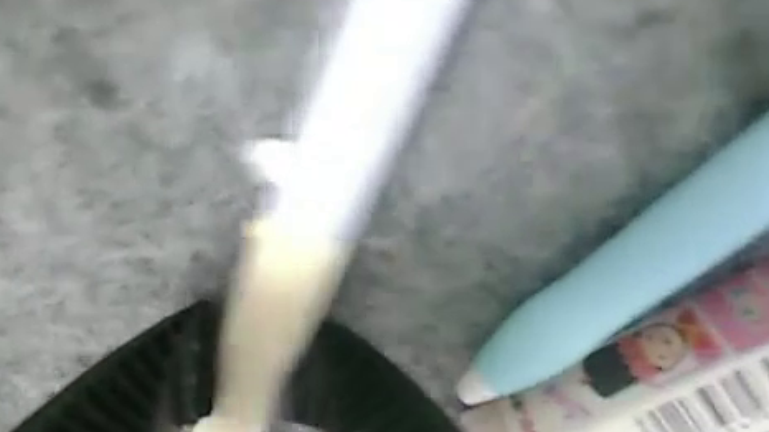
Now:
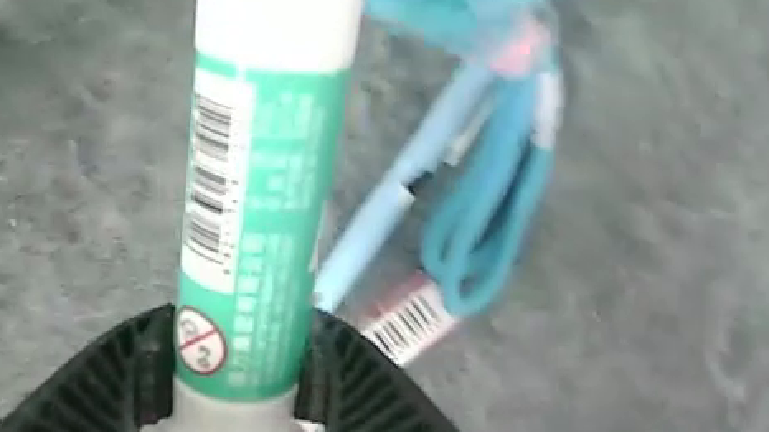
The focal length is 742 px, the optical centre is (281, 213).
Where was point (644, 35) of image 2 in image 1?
out of view
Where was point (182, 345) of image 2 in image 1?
moved
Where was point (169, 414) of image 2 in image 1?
on the gripper
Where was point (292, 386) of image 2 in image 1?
moved
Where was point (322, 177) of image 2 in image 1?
moved
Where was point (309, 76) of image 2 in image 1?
moved
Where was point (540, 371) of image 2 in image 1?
out of view
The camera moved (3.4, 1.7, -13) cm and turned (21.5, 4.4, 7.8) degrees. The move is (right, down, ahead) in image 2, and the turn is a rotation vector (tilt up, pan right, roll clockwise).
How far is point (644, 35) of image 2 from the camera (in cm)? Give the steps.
Same point in image 1: out of view, so can't triangulate
Depth by eye ≈ 22.2 cm
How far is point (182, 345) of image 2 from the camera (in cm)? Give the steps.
Same point in image 1: it moved, so can't triangulate
Depth by eye ≈ 12.0 cm
